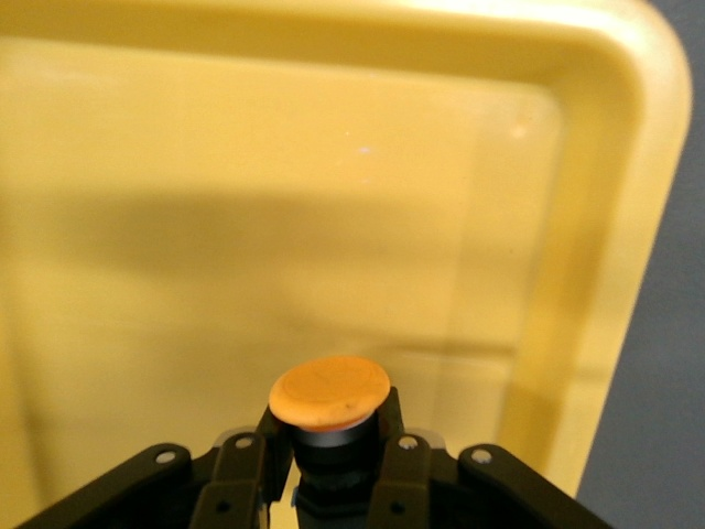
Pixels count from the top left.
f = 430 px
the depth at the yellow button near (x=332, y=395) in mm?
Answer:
129
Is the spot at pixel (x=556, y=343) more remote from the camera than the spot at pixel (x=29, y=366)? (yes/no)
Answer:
no
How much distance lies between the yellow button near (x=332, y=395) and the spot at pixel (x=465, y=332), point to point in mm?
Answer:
70
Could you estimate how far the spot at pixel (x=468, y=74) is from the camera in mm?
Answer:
144
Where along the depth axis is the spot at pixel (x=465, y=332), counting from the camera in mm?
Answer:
175
